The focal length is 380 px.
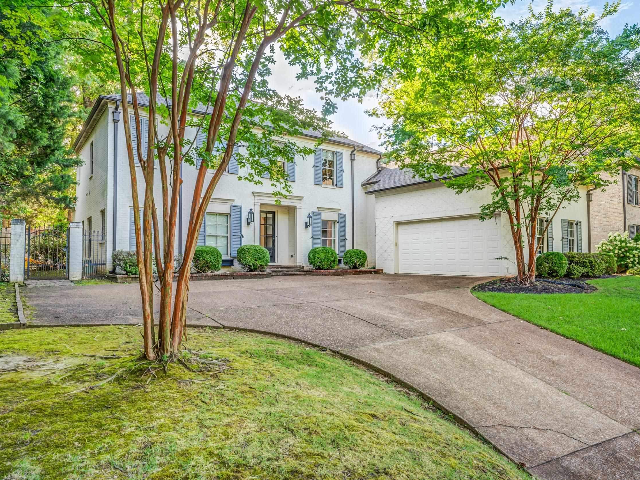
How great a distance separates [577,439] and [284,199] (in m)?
12.8

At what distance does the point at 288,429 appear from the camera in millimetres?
2019

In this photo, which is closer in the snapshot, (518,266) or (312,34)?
(312,34)

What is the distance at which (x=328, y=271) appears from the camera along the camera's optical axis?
1352cm

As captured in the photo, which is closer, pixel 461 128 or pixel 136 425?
pixel 136 425

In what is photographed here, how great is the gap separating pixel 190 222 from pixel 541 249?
12.6 m

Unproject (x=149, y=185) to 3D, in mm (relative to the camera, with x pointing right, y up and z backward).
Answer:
(-1194, 384, -2696)

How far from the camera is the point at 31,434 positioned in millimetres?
1735

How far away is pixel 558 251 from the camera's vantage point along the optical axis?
13.0 m

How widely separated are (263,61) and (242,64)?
202mm

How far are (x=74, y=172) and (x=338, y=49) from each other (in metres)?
17.8

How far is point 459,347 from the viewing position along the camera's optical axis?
461 cm

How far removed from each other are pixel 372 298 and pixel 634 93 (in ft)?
23.7

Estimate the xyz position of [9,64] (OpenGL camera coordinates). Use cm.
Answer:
(-484, 273, -604)

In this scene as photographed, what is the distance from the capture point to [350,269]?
1477 cm

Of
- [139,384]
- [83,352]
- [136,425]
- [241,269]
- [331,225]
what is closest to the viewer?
[136,425]

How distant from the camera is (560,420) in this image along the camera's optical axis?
3.11m

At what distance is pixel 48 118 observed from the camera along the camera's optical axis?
9144 mm

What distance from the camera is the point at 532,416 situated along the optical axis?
312 cm

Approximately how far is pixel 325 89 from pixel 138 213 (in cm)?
220

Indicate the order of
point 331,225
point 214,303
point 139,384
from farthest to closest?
point 331,225 → point 214,303 → point 139,384

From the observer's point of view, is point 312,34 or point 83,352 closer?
point 83,352

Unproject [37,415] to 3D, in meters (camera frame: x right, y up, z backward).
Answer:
(-1.39, -0.87, -1.91)
